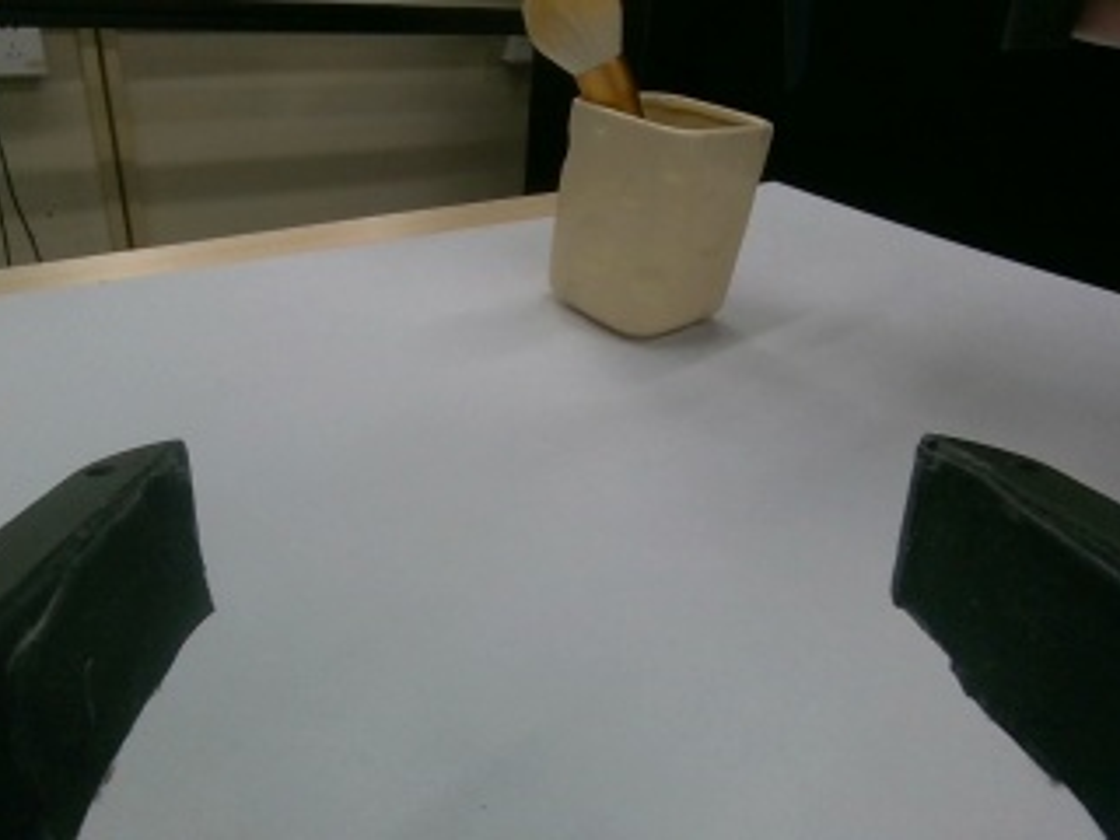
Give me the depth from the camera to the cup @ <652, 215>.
36.2 cm

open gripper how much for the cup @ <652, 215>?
9.9 cm

